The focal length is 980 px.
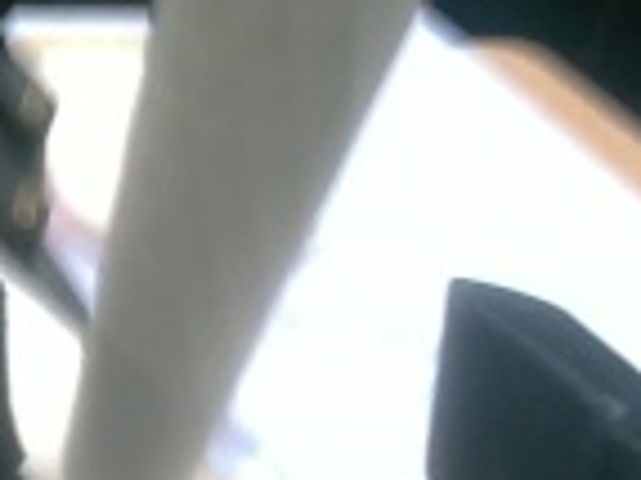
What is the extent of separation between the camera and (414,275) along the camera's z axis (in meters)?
0.426

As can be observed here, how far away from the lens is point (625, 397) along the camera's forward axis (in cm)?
8.4

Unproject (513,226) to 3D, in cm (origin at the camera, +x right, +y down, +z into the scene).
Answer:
(8.8, -0.5, 48.5)

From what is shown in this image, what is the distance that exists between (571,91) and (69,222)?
39.6 cm

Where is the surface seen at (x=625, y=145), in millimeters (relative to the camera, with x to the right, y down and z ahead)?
(176, -54, 625)

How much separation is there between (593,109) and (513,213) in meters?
0.187

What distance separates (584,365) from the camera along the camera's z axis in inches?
3.45

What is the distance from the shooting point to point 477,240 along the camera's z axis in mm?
466

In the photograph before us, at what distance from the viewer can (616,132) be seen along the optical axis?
25.11 inches

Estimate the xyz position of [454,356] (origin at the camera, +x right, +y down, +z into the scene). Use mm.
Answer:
(13, 12, 102)

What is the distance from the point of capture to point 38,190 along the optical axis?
0.180 m

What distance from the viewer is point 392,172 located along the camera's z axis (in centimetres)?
49.4

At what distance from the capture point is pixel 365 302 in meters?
0.402

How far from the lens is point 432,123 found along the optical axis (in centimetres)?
54.9
